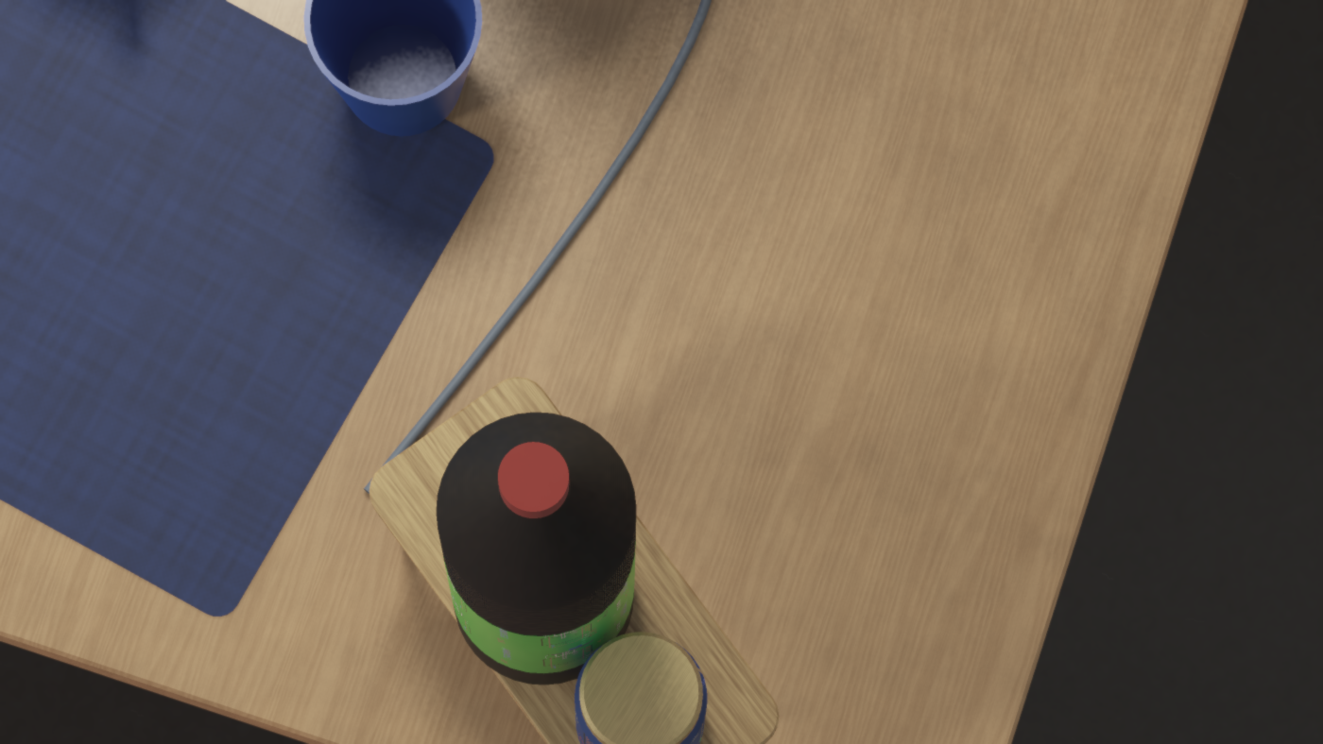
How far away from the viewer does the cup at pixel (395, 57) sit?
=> 8.0 ft.
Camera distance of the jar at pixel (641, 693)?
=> 7.1 ft.
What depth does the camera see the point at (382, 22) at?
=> 8.0 ft.
